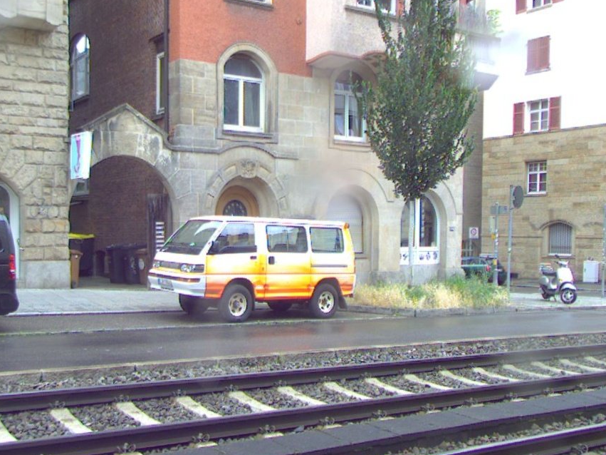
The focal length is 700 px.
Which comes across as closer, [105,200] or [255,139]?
[255,139]

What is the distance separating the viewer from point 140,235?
19.1m

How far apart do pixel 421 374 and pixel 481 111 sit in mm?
36700

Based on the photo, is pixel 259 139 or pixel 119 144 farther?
pixel 259 139

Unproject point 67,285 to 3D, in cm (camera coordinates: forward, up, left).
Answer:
(1530, -126, 537)

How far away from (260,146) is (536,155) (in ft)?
85.2

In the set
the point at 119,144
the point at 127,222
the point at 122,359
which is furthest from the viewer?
the point at 127,222

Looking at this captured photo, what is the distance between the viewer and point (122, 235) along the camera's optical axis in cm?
2013

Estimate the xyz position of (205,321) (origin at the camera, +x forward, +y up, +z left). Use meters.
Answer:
(12.60, -1.65, 1.80)

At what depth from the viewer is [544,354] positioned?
1106 cm

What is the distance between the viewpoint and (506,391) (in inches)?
311

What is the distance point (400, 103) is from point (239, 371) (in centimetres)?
1074

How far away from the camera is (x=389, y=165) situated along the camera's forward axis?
17528 millimetres

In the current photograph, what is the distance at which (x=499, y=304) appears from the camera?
18020mm

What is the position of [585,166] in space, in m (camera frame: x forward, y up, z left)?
(38.78, 2.94, -14.22)

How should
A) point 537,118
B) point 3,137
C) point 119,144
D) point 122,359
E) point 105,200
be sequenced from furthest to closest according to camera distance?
point 537,118
point 105,200
point 119,144
point 3,137
point 122,359

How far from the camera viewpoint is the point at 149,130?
17.1m

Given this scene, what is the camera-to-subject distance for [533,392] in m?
7.55

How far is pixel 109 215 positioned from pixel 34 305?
8438mm

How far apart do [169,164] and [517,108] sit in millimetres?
28985

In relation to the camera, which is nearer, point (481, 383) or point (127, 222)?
point (481, 383)

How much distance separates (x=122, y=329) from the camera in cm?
1092

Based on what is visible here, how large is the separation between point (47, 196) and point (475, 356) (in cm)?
1004
